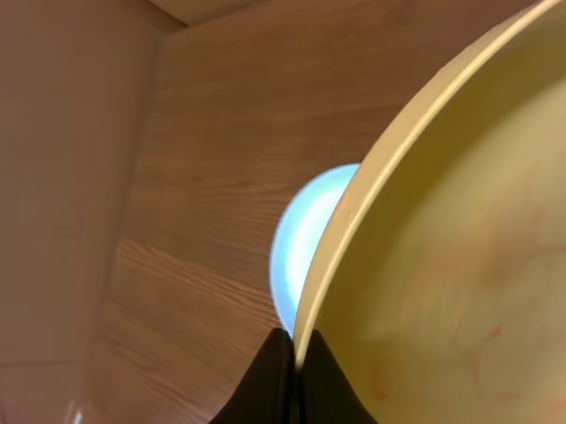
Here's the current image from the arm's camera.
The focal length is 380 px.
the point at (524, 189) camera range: 0.106 metres
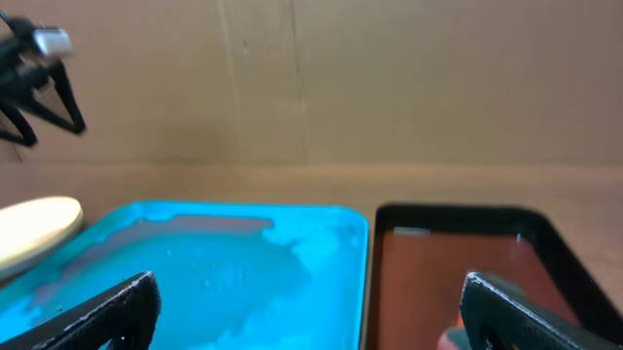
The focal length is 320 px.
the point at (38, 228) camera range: 0.492 metres
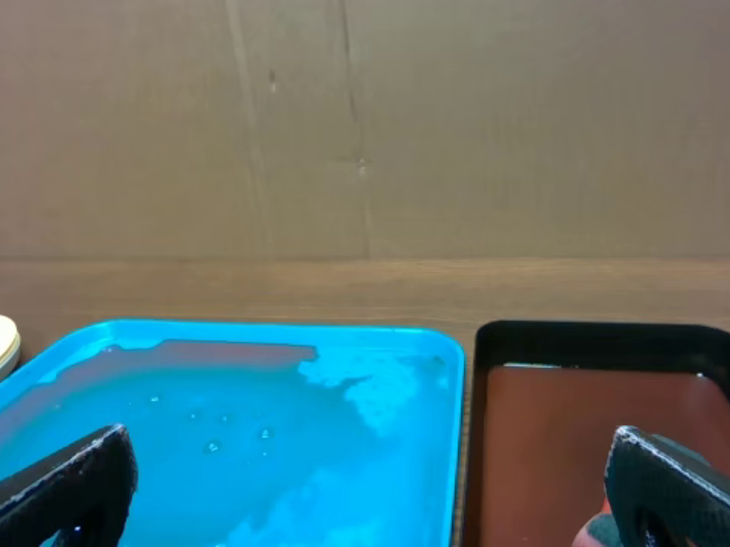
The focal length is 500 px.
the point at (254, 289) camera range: 0.614 metres
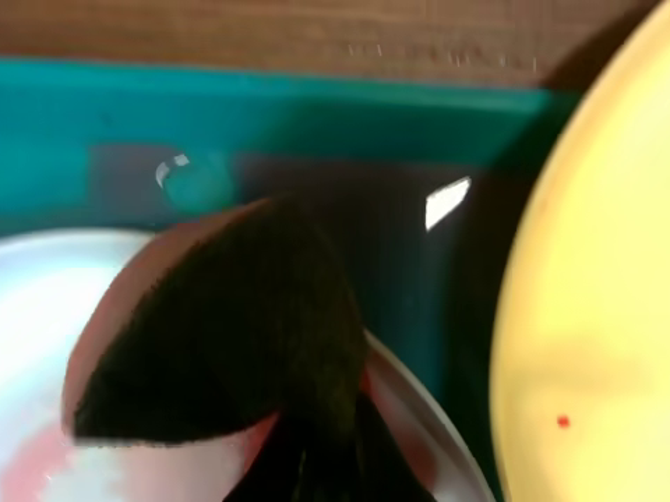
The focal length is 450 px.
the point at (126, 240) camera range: 0.102 metres
